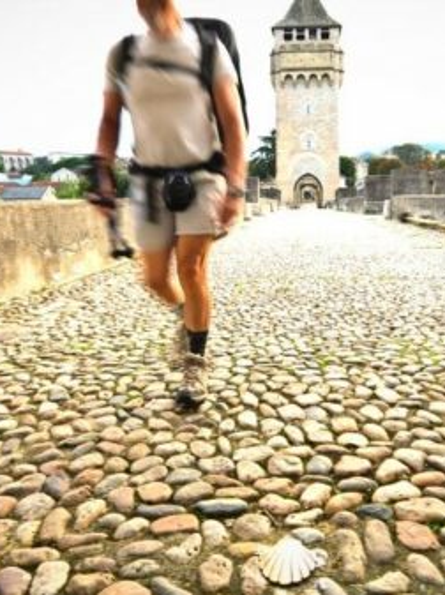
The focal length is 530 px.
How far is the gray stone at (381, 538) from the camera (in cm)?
170.3
